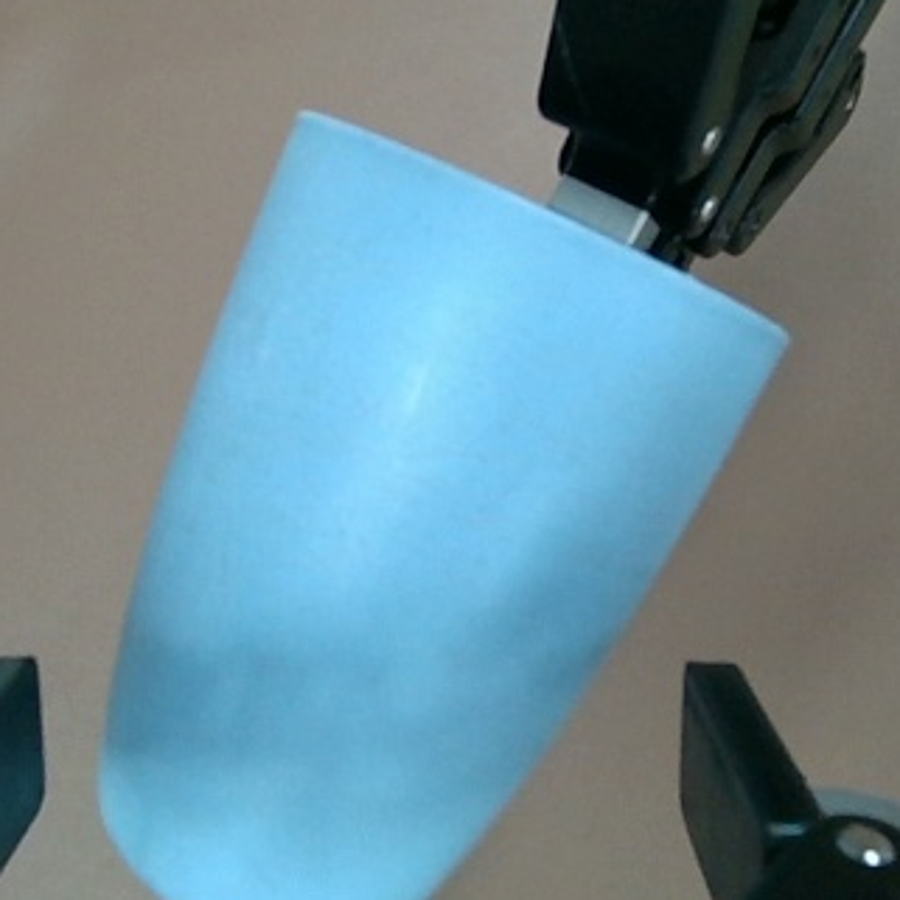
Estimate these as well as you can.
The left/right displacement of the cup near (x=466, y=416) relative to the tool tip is 0.016 m right.
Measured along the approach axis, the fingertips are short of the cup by 0.015 m.
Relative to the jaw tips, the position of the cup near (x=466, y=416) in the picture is higher.
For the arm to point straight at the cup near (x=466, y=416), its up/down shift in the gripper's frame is 0.045 m up.
